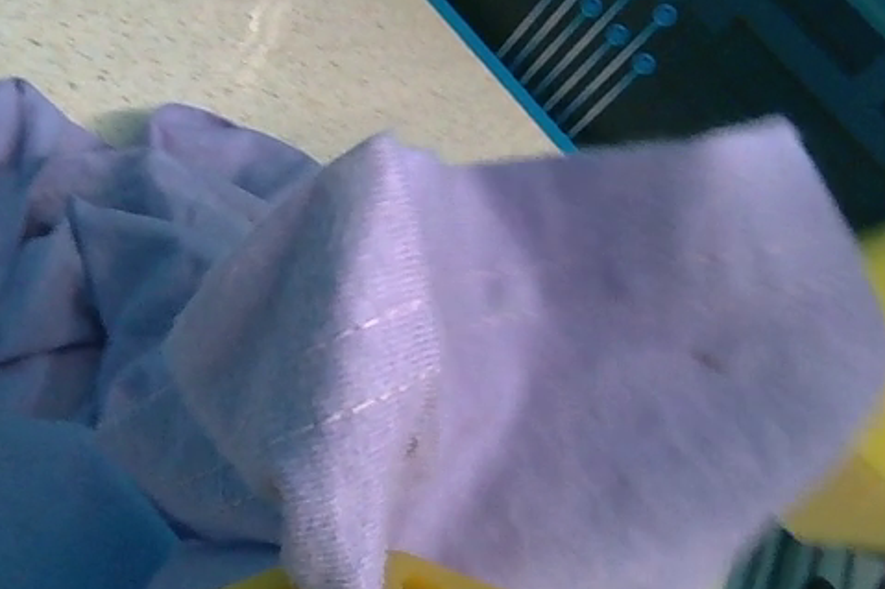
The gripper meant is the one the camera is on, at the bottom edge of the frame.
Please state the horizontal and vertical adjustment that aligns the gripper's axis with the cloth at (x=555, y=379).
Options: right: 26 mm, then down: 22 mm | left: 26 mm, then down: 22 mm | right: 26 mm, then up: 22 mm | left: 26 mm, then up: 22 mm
right: 26 mm, then up: 22 mm

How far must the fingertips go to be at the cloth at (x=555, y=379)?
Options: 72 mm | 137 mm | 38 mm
38 mm

